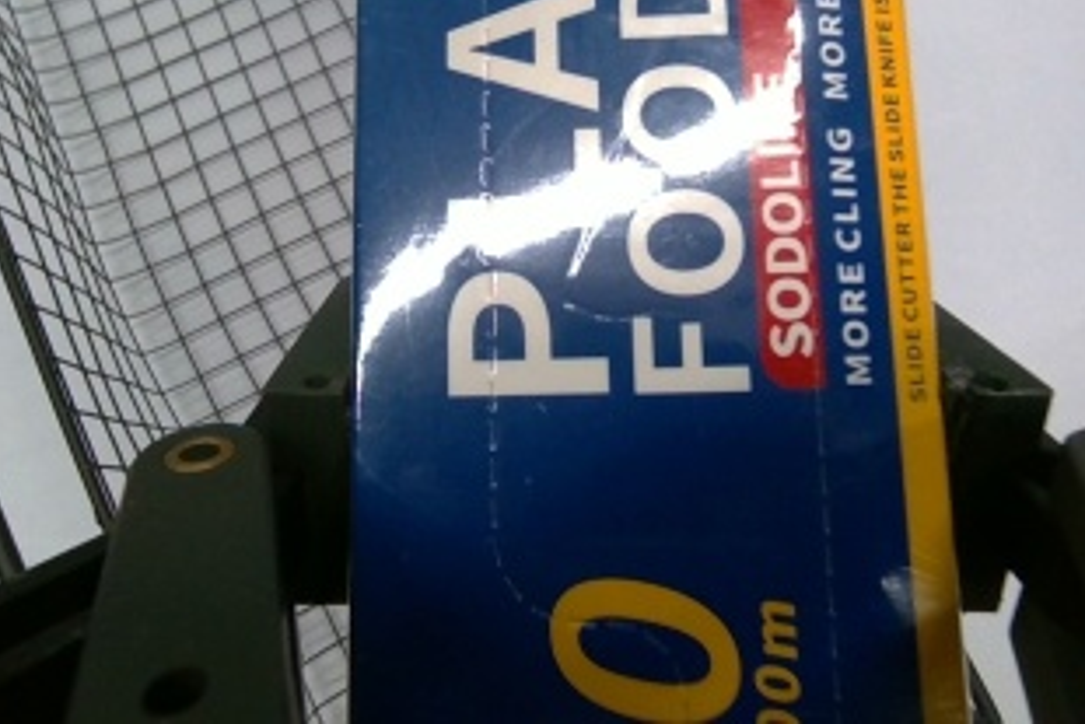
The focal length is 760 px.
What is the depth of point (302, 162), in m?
0.260
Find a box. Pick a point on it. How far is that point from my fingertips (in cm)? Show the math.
Where the fingertips would meet: pixel (607, 318), depth ≈ 11.2 cm
Box: pixel (656, 519), depth ≈ 7.1 cm
Ahead = object depth − fingertip depth = 7.1 − 11.2 = -4.1 cm
Right of the fingertips ≈ 0.1 cm
Down from the fingertips ≈ 1.8 cm
Total distance = √(ahead² + right² + down²) = √((-4.1)² + 0.1² + 1.8²) = 4.5 cm
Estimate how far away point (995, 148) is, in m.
0.269
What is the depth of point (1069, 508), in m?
0.066
